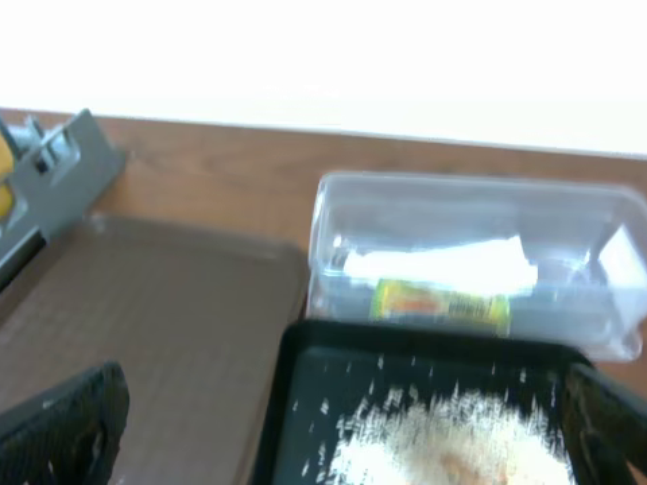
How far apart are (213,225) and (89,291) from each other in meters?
0.152

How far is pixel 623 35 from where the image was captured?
52.5 centimetres

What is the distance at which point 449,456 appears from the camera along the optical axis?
34.9 cm

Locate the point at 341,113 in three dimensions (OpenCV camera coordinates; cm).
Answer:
(2.8, -19.4, 65.8)

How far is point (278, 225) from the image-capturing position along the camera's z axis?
53.9 cm

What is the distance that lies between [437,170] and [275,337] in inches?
13.35

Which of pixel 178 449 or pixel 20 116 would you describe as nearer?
pixel 178 449

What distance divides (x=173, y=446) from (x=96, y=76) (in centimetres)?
56.5

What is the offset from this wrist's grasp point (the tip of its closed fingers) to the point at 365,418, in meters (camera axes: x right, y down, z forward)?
(0.034, 0.116, 0.277)

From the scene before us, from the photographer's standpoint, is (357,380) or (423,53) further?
(423,53)

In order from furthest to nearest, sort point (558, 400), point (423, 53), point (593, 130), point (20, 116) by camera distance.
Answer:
point (20, 116)
point (593, 130)
point (423, 53)
point (558, 400)

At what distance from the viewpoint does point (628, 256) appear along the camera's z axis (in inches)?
16.47

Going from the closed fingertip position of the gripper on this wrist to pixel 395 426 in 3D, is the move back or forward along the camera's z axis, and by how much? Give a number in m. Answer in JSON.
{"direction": "forward", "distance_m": 0.272}

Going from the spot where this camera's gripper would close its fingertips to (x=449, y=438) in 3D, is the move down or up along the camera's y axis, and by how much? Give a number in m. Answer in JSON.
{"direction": "down", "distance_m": 0.128}

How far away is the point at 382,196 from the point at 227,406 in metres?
0.248

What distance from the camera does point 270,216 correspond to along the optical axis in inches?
21.66

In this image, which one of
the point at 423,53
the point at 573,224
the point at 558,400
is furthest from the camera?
the point at 423,53

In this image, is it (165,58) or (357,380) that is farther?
(165,58)

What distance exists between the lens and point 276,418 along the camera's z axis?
37.0cm

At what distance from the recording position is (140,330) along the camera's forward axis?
0.433 m

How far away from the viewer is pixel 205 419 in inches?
14.67

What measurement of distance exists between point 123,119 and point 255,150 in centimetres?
23.4

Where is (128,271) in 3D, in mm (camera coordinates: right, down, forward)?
(-213, 32, 485)

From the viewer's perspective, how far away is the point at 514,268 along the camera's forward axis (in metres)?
0.454

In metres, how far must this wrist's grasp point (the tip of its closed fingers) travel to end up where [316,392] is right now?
0.311

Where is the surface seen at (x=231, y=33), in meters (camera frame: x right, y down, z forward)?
(-0.124, -0.284, 0.592)

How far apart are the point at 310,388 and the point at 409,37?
451 mm
